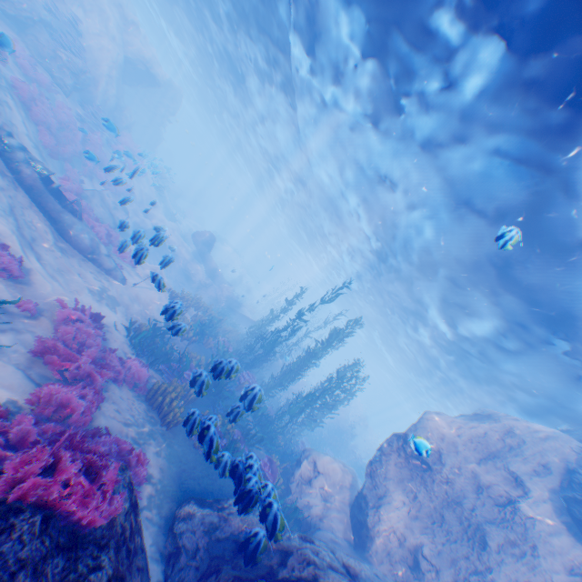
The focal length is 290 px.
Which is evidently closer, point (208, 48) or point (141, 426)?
point (141, 426)

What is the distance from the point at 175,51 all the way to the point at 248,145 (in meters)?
16.3

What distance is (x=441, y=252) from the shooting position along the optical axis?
1405 centimetres

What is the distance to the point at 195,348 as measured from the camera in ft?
45.2

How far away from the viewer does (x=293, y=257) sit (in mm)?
69938

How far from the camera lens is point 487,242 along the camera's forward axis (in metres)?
11.0

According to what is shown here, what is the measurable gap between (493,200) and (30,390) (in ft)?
43.4

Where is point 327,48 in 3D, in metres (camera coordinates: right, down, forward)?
(1.49, -9.82, 11.80)

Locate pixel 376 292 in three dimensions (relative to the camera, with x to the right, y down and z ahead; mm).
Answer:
(8200, 130, 27766)

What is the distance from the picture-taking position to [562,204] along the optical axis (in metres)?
7.72

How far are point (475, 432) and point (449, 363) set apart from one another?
1304cm

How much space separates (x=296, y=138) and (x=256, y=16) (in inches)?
273

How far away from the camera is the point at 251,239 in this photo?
7062 centimetres

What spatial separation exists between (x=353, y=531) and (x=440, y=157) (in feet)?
42.9

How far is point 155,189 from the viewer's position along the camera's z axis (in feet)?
92.8

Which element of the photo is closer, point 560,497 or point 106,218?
point 560,497

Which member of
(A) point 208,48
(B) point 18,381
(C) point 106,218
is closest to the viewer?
(B) point 18,381

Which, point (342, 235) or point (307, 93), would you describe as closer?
point (307, 93)

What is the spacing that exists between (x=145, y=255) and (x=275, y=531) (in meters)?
6.52

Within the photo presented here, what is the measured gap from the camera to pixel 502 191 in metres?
9.04

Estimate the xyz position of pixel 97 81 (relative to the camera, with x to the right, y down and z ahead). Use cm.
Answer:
(-1363, -1479, 2053)

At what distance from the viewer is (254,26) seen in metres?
15.8

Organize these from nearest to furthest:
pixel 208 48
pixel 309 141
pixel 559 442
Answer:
pixel 559 442 → pixel 309 141 → pixel 208 48
